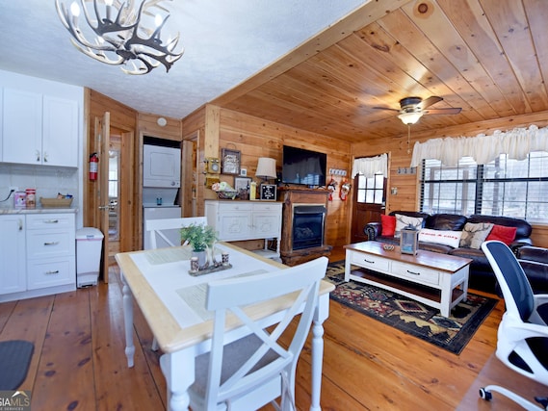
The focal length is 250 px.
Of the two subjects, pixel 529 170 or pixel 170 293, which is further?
pixel 529 170

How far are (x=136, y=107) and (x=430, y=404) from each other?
470 cm

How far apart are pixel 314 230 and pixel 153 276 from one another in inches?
142

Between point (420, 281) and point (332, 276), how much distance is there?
1128 mm

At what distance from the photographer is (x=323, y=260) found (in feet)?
2.99

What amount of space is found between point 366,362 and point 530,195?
12.5ft

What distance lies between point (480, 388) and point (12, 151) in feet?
14.7

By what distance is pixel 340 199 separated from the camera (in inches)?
222

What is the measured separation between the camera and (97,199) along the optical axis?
328 centimetres

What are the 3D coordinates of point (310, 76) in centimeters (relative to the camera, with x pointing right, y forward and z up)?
(39, 263, 135)

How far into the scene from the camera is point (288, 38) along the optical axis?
2047mm

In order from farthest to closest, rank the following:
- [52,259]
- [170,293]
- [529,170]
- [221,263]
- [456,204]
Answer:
[456,204], [529,170], [52,259], [221,263], [170,293]

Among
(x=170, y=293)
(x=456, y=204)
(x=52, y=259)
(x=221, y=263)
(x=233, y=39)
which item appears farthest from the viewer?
(x=456, y=204)

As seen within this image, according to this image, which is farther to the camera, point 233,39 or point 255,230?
point 255,230

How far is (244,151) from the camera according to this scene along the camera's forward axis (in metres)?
4.13

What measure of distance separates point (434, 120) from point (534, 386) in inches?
144

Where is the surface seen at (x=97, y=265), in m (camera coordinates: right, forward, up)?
(-2.04, 2.95, -0.69)

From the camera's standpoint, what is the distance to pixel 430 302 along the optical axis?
8.11 ft

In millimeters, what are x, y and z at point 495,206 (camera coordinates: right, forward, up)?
(3503, 3935, -14)

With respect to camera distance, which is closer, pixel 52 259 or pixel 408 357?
pixel 408 357

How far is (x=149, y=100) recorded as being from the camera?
3.59 m

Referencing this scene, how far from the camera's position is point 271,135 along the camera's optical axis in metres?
4.47

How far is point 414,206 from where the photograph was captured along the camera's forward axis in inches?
186
